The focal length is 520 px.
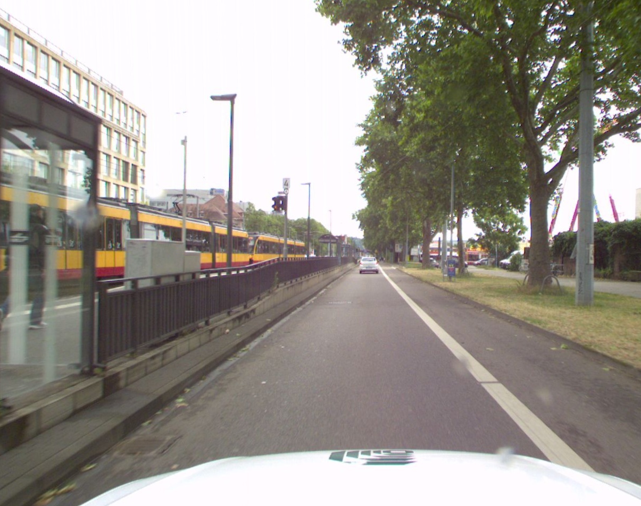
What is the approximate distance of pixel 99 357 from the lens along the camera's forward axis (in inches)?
219

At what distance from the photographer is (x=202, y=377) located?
680 centimetres

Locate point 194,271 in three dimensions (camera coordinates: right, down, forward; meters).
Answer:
(-2.03, 0.30, 8.64)

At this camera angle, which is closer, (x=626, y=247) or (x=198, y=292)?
(x=198, y=292)

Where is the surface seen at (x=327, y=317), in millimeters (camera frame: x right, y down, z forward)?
(229, 1646, 13406)

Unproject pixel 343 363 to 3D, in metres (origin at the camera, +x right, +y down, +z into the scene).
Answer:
(0.35, 1.57, 7.36)

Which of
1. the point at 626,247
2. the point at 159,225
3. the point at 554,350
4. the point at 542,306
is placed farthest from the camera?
the point at 626,247

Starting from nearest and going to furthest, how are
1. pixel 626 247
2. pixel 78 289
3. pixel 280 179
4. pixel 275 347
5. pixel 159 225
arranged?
pixel 78 289 < pixel 275 347 < pixel 280 179 < pixel 159 225 < pixel 626 247

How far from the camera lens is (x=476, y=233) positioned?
76983 millimetres

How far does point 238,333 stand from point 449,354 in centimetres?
395

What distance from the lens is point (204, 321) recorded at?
8974 millimetres

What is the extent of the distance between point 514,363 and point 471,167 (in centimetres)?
3301

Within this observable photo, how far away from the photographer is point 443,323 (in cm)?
1156

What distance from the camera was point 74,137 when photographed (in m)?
5.08

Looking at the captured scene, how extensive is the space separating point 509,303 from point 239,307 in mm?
7818

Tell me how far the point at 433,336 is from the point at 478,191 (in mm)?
26129

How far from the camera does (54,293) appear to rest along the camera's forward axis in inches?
188

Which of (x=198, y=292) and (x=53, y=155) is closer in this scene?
(x=53, y=155)

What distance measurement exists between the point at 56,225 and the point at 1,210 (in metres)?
0.83

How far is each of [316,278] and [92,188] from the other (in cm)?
2158

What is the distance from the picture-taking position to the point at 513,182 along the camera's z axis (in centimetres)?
3123

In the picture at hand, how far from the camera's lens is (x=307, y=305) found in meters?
17.0
